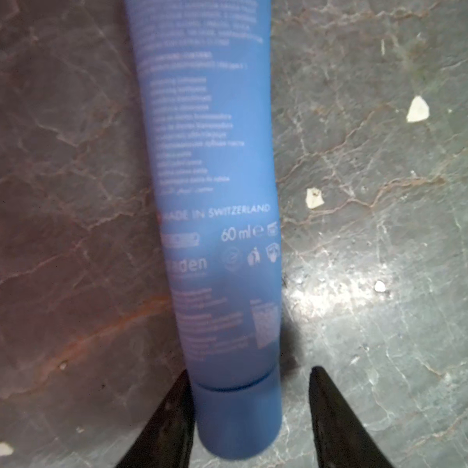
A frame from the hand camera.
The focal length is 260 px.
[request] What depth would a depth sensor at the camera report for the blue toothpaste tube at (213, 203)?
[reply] Approximately 70 millimeters.
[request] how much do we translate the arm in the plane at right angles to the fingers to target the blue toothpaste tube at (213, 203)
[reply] Left: 11 millimeters, then up: 63 millimeters.
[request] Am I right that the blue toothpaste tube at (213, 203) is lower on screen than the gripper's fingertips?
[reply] No.
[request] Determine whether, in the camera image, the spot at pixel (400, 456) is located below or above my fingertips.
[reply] Below.
